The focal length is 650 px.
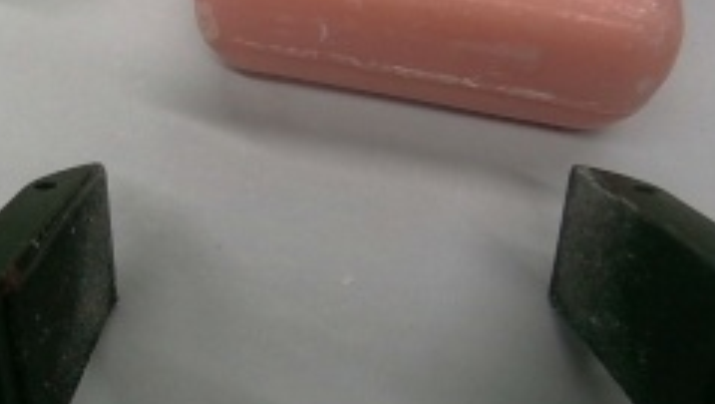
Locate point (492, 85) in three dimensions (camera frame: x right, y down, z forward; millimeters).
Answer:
(22, -19, 109)

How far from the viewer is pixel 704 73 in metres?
0.135

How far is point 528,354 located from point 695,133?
56 millimetres

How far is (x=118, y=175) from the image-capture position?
0.363ft

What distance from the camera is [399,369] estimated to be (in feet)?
0.333

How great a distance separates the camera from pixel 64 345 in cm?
7.1

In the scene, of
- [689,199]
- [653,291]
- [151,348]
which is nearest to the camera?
[653,291]

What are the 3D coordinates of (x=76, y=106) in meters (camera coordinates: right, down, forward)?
(-0.053, -0.018, 0.116)

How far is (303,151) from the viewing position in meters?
0.117

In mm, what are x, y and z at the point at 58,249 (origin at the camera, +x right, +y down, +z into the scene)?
(-33, 5, 69)

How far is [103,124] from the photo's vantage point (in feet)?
0.377

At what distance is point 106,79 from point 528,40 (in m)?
0.076

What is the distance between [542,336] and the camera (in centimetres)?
10.7

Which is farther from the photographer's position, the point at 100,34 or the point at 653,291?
the point at 100,34

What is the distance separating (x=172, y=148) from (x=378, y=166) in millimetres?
37

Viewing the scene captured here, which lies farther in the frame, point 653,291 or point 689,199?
point 689,199

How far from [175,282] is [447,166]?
0.052 m

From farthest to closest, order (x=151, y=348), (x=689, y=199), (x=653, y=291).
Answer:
(x=689, y=199) > (x=151, y=348) > (x=653, y=291)

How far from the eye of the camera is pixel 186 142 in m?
0.115

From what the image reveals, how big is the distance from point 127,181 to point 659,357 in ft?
0.274

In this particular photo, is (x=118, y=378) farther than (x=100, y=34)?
No

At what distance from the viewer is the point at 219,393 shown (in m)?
0.097
